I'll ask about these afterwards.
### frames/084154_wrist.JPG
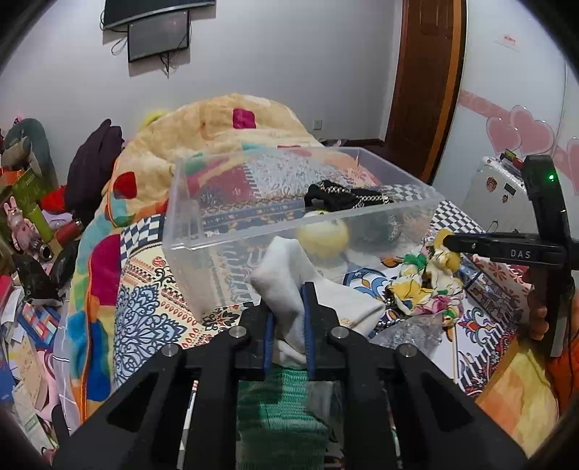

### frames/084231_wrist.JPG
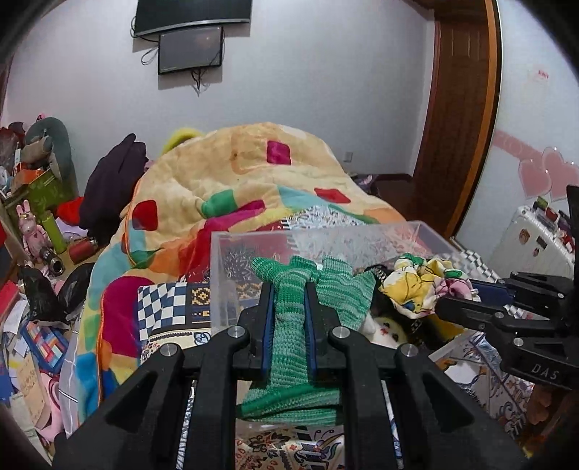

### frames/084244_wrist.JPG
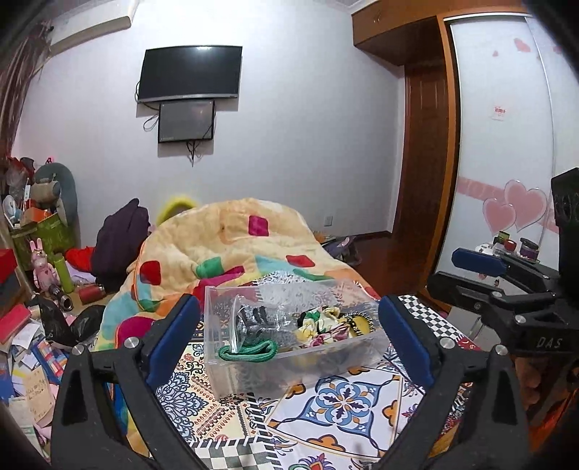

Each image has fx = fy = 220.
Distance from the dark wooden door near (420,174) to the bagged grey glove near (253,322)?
223.9 cm
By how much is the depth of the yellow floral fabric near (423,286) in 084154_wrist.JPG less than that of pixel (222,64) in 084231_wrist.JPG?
87.3 cm
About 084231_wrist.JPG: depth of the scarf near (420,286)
13.3 cm
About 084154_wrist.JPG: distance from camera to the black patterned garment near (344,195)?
23.1 cm
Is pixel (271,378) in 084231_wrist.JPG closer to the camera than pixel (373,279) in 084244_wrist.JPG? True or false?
True
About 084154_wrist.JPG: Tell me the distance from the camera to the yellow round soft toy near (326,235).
15.3 cm
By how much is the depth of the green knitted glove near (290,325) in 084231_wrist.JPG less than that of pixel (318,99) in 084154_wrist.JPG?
151.3 cm
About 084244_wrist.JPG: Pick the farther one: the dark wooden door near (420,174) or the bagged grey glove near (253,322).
The dark wooden door
